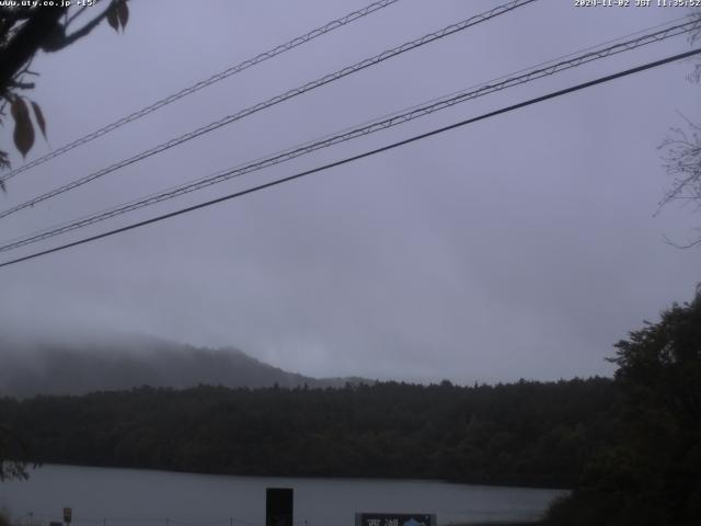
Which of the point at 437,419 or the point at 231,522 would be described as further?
the point at 437,419

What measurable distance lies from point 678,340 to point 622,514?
5.87 metres

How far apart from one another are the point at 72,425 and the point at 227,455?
1111 cm

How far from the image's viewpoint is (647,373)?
28844 mm

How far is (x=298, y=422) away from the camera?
47.8m

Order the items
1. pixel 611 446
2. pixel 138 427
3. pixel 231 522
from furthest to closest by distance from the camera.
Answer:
pixel 138 427 > pixel 611 446 > pixel 231 522

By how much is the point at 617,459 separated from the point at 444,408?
801 inches

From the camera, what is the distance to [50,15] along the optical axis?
8.84ft

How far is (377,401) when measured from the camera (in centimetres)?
5341

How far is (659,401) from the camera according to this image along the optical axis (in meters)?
27.8

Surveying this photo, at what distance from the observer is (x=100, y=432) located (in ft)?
136

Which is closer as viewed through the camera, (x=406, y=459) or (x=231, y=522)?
(x=231, y=522)

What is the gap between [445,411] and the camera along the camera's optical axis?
49719mm

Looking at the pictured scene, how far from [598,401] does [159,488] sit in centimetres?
2353

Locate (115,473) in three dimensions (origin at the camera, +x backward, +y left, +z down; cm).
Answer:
(-4312, 1246, 1119)

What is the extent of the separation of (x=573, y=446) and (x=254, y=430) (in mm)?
18271

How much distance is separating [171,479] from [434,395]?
59.3 feet

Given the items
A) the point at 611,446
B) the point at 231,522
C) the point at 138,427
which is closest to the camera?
the point at 231,522

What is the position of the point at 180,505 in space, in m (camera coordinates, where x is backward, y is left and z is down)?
(-35.62, 7.46, 10.63)

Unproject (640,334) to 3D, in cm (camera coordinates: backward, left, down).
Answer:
(-3053, -1088, 269)

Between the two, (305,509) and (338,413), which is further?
(338,413)

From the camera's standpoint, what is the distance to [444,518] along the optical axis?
3114 centimetres

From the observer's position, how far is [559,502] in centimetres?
3300
